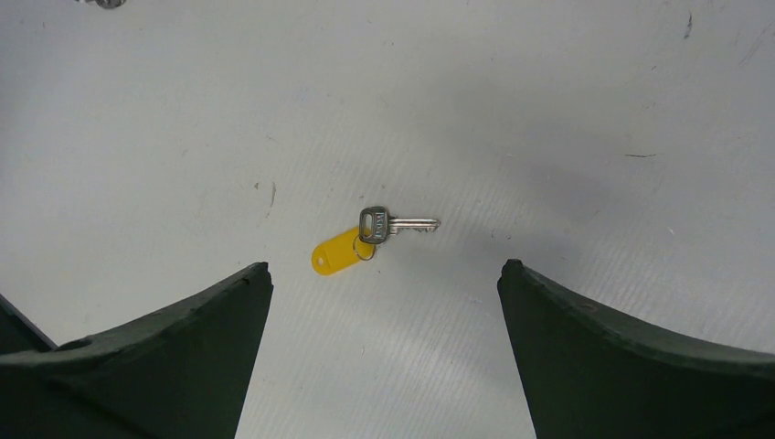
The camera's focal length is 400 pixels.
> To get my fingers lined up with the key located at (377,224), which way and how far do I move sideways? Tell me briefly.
Should be 5 millimeters left.
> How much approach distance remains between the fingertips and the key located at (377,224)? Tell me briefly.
About 81 millimeters along the axis.
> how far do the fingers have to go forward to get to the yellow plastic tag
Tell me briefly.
About 74 millimeters, forward only.
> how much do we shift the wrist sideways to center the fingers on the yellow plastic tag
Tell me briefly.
Approximately 29 millimeters left.
